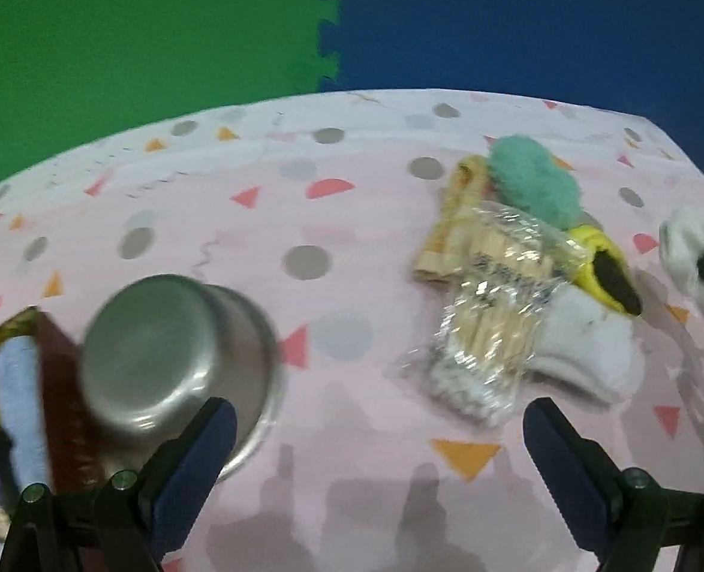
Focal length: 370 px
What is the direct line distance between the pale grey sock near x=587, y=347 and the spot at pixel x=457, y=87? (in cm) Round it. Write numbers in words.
Thirty-nine centimetres
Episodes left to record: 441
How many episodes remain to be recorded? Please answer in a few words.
441 episodes
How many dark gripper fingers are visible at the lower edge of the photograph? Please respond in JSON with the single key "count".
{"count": 2}
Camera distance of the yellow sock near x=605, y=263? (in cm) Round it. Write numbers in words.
Twenty centimetres
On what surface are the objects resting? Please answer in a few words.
A pale pink patterned tablecloth
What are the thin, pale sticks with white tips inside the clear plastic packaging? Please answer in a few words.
Cotton swabs
